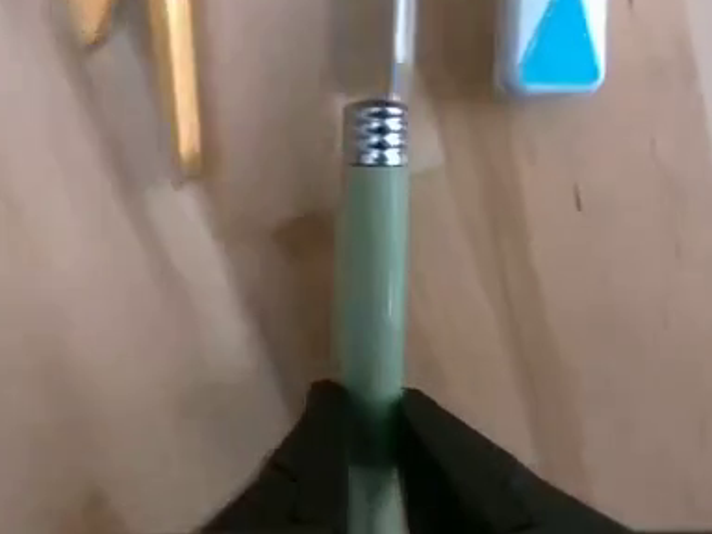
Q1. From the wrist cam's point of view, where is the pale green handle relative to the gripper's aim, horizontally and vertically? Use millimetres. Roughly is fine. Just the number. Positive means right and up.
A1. -3, +37

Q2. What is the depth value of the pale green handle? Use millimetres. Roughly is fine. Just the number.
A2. 94

